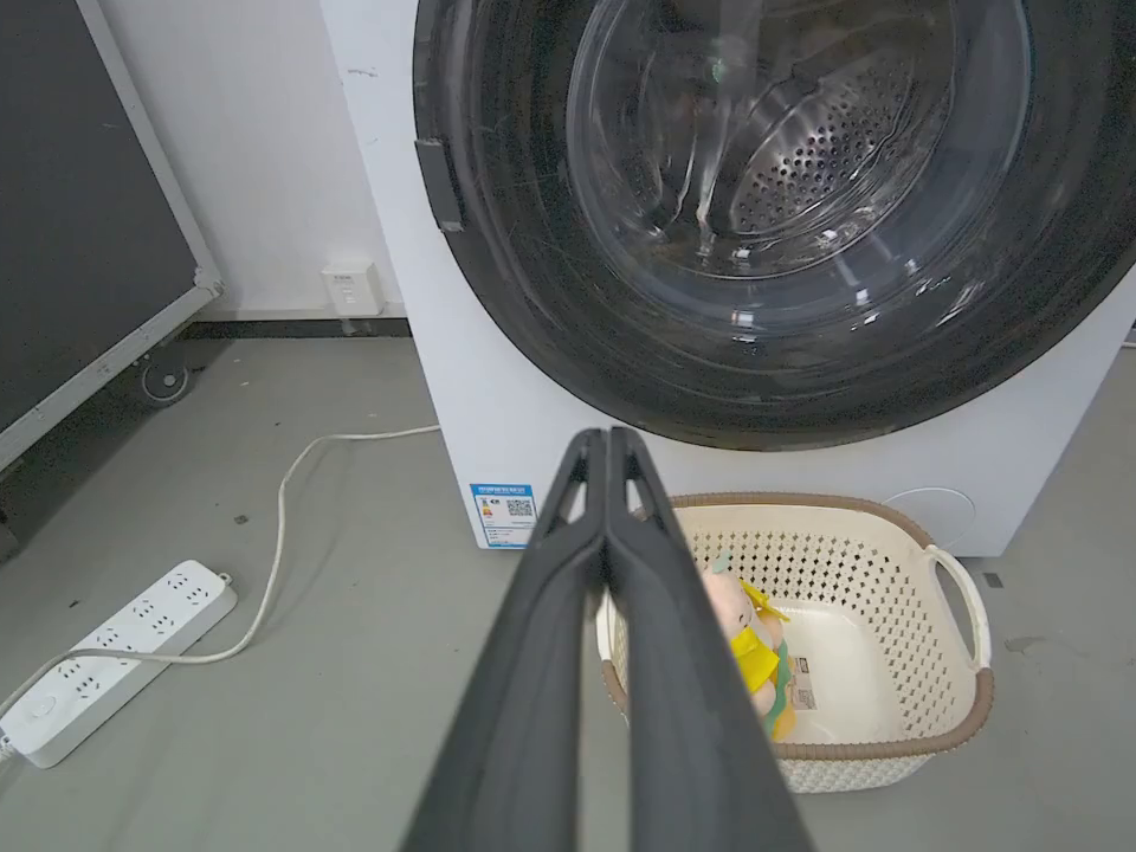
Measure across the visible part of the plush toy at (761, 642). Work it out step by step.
Real size: about 17.4 cm
Edges: (723, 551), (795, 720)
Size in pixels = sqrt((795 - 723)^2 + (720 - 551)^2) = 184 px
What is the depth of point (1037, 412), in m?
0.514
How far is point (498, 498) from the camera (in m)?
0.635
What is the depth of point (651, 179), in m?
0.450
